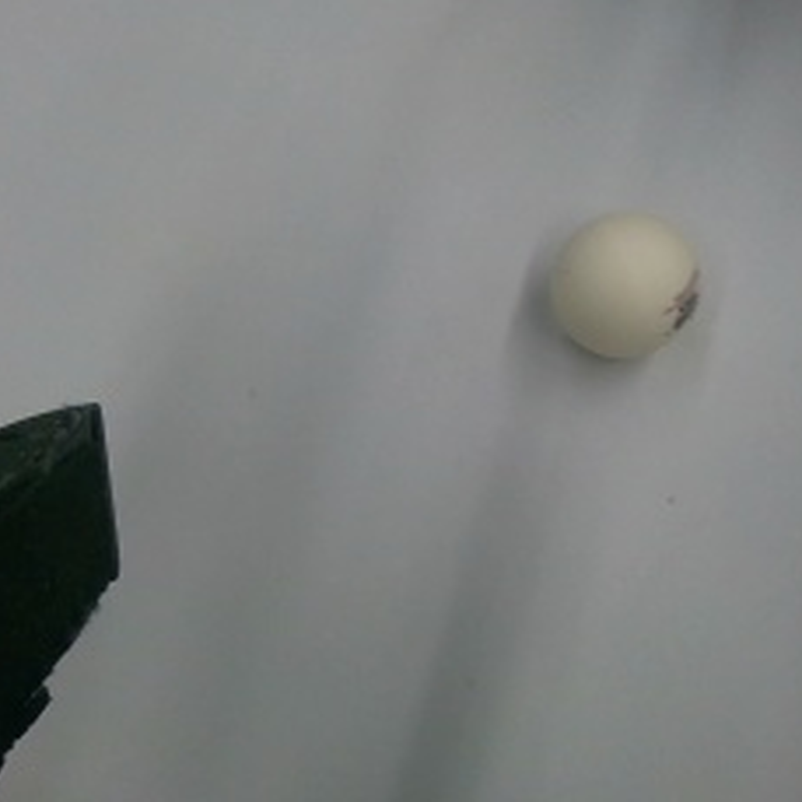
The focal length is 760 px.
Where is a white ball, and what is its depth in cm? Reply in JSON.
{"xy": [625, 278], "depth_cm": 19.7}
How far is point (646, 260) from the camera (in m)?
0.197
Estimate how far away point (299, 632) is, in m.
0.215
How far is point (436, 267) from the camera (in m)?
0.248
